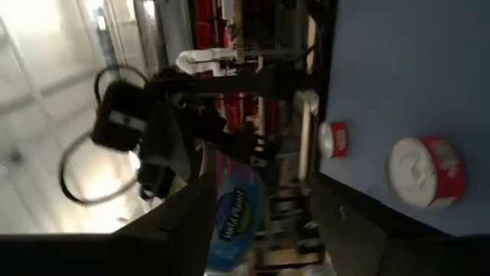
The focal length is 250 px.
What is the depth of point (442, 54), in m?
0.269
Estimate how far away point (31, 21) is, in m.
2.740
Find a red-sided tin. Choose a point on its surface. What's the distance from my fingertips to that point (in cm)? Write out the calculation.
Where the fingertips would meet: pixel (269, 183), depth ≈ 11.0 cm
Red-sided tin: pixel (426, 165), depth ≈ 26.7 cm
Forward = object depth - fingertip depth = 26.7 - 11.0 = 15.7 cm
Right of the fingertips ≈ 18.5 cm
Down from the fingertips ≈ 0.8 cm
Straight-line distance = √(forward² + right² + down²) = √(15.7² + 18.5² + 0.8²) = 24.3 cm
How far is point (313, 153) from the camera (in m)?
0.712
